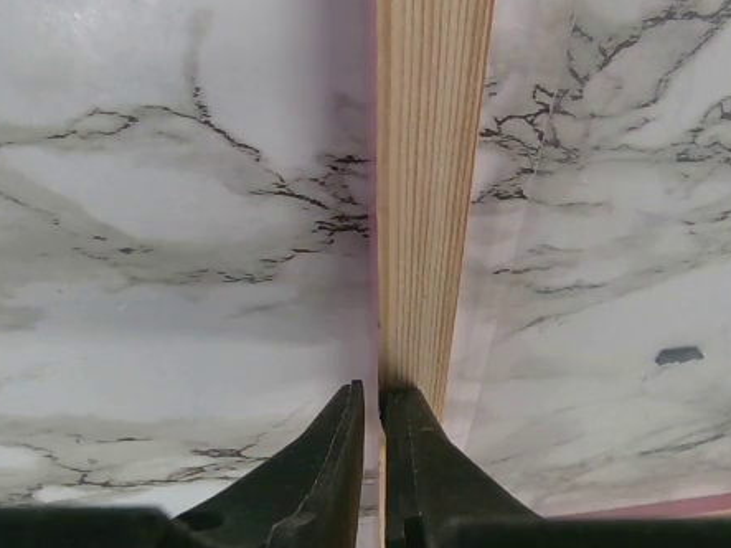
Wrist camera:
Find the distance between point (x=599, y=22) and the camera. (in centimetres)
11.2

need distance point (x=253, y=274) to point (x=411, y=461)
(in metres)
0.065

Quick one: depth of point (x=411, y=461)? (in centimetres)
9.4

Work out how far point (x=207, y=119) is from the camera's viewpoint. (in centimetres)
11.8

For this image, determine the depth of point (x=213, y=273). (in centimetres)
14.3

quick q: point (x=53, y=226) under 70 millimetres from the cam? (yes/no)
no

